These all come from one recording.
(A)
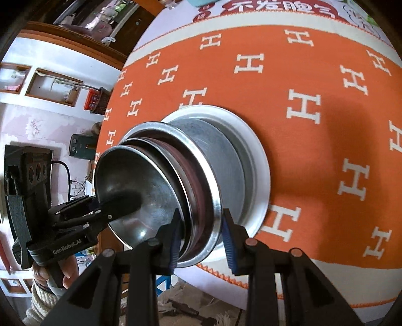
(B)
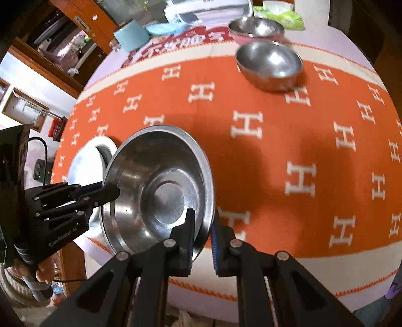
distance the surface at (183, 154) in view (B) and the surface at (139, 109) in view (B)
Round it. 22 cm.
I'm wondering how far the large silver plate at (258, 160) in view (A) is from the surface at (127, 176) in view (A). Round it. 14 cm.
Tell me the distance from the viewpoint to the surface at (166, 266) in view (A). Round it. 6 cm.
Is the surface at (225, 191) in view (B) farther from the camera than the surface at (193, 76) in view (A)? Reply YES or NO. NO.
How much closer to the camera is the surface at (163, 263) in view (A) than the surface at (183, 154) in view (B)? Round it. 9 cm.
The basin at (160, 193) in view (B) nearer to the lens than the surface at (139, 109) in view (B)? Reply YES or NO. YES.
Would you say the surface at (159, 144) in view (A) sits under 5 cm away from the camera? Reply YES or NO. NO.
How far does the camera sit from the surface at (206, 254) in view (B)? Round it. 19 cm.
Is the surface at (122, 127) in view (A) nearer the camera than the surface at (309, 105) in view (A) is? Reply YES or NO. NO.
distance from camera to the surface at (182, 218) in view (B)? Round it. 16 cm.
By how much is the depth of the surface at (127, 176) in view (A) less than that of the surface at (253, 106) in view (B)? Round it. 7 cm.
